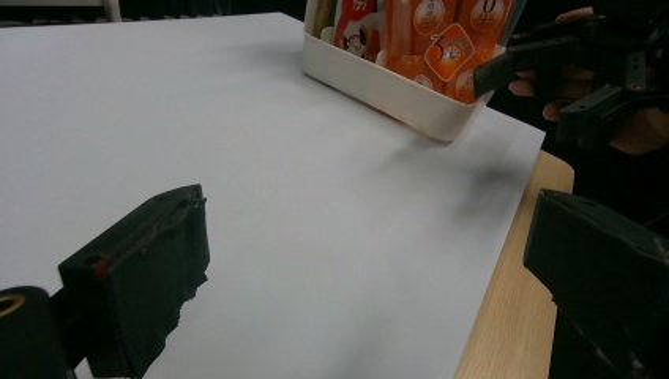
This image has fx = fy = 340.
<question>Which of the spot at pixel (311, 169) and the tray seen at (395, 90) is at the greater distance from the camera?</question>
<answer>tray seen at (395, 90)</answer>
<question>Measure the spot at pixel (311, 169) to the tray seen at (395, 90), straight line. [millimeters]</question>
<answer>149</answer>
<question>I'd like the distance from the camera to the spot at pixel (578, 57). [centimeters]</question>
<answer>26.3</answer>
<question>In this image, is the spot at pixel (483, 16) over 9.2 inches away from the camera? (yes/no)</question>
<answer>yes</answer>
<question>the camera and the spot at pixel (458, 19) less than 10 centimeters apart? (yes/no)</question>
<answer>no</answer>
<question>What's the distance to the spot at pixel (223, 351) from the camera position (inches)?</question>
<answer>6.2</answer>
